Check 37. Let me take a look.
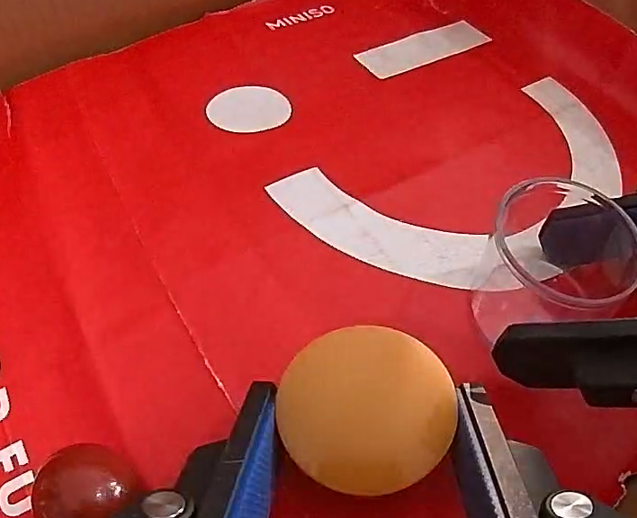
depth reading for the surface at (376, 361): 115 mm.
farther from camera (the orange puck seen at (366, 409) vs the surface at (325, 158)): The surface at (325, 158).
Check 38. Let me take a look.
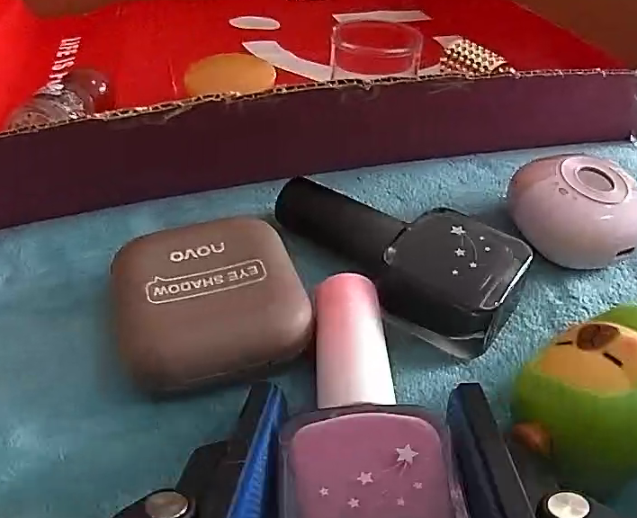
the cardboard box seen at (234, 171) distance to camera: 186 mm.
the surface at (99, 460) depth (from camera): 113 mm.
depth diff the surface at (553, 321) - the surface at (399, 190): -46 mm.
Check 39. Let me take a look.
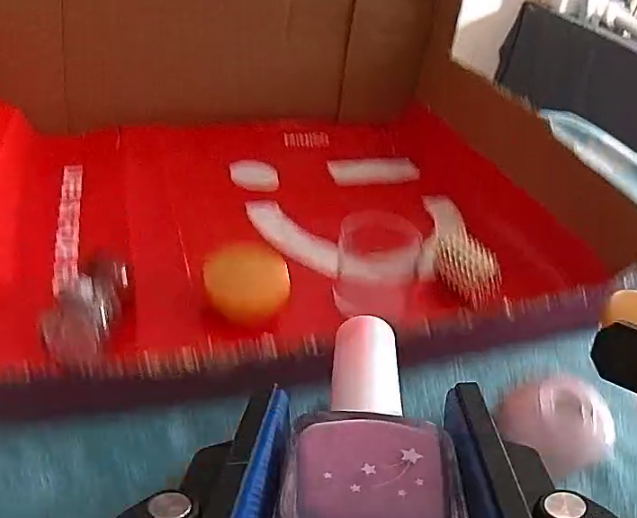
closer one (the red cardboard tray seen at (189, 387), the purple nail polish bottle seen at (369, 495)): The purple nail polish bottle.
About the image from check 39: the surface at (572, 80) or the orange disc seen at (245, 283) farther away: The surface at (572, 80).
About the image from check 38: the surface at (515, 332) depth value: 147 mm.
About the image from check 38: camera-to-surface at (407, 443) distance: 101 mm.
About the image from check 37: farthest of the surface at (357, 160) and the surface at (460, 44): The surface at (460, 44).
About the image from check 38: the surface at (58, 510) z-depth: 103 mm.
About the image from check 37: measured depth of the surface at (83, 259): 159 mm.
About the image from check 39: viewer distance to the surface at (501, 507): 75 mm.
